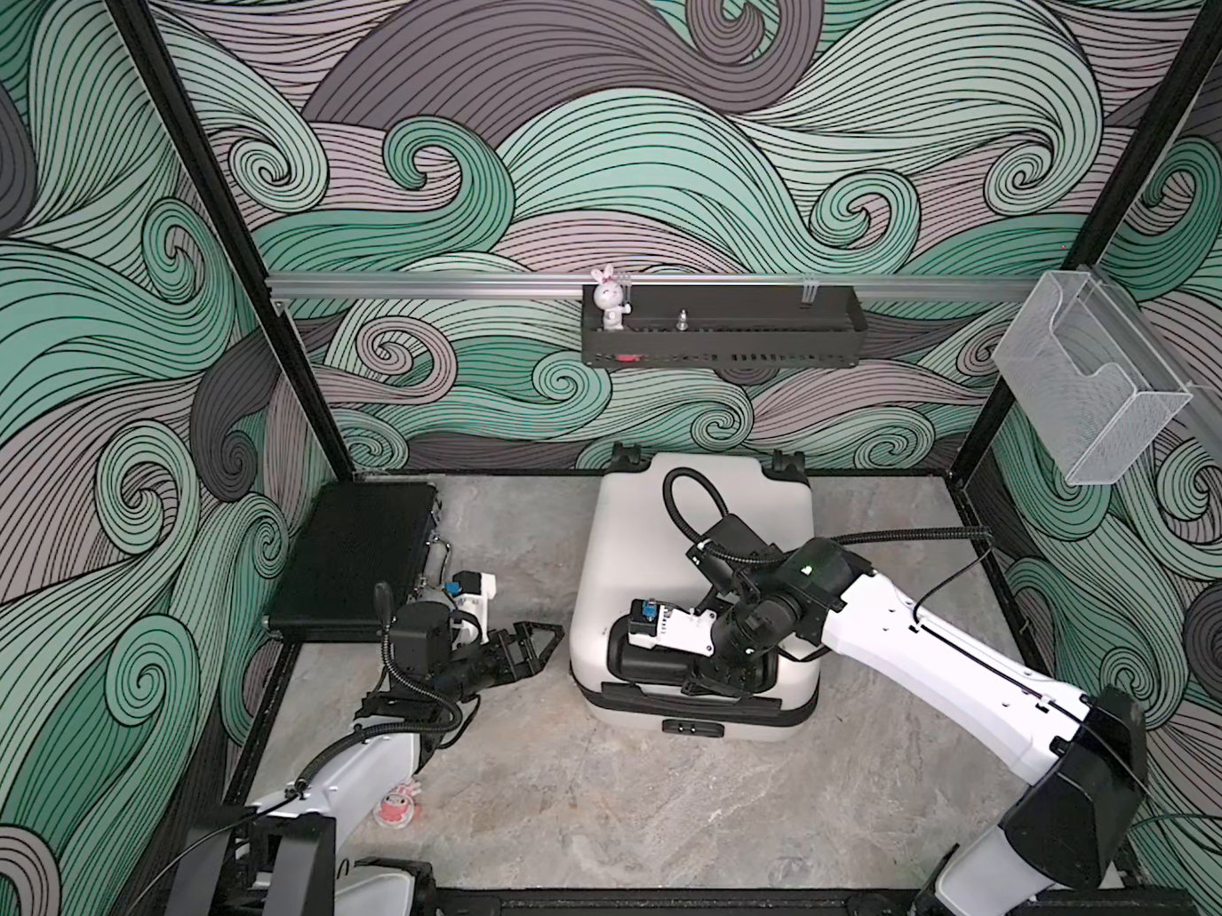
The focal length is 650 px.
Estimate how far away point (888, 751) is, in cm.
89.1
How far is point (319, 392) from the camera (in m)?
1.127
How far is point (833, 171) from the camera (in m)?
0.862
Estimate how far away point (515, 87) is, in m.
0.794
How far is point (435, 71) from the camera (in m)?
0.781
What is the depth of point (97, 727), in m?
0.692
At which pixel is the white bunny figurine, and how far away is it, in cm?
(608, 294), 89.6 cm
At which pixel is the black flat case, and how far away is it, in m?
(357, 562), 1.067 m
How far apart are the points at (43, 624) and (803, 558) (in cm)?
72.7
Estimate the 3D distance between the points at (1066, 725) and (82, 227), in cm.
99.8
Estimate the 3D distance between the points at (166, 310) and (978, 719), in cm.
97.2
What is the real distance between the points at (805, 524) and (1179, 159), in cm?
63.3
